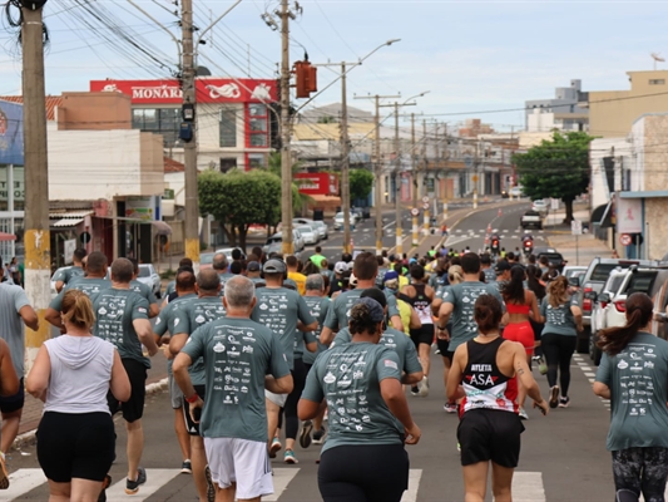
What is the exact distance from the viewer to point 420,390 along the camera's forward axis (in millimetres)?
16667

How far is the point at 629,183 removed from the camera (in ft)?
223

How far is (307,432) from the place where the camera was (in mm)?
11951

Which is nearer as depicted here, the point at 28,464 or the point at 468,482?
the point at 468,482

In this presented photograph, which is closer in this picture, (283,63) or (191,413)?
(191,413)

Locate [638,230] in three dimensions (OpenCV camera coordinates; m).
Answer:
(15.01, -1.02, 60.94)

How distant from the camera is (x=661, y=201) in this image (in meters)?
60.4

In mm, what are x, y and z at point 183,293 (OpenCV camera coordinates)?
(-1313, 367, 10762)

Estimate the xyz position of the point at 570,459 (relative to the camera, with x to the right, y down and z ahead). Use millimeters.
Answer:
(2312, 2037, 12059)

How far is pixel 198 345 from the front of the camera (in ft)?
24.8

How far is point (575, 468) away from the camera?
1156 cm

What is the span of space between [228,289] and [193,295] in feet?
10.1

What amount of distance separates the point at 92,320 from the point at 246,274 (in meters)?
7.42

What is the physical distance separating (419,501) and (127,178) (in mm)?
57001

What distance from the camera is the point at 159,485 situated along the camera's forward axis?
1078 cm

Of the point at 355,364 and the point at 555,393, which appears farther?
the point at 555,393

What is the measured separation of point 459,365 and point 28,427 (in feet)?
23.5

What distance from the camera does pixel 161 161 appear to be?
7017cm

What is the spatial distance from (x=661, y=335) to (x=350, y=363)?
618cm

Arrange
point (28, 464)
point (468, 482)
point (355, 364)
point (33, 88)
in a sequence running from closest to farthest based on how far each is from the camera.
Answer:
point (355, 364) < point (468, 482) < point (28, 464) < point (33, 88)

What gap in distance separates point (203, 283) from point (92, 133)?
57.5 metres

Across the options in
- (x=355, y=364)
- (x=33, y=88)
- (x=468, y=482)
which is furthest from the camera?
(x=33, y=88)

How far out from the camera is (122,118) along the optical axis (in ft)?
235
